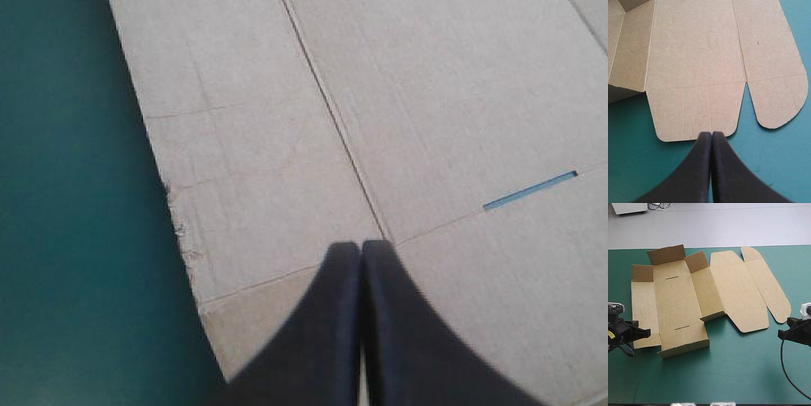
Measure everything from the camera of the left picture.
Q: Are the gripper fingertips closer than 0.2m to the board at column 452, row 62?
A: no
